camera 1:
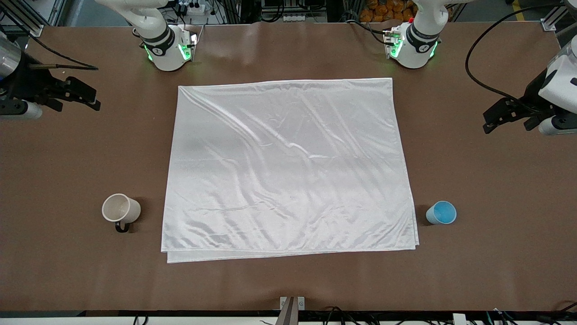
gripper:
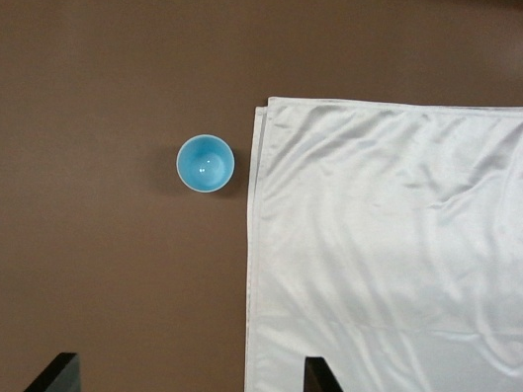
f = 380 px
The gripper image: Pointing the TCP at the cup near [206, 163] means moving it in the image up.
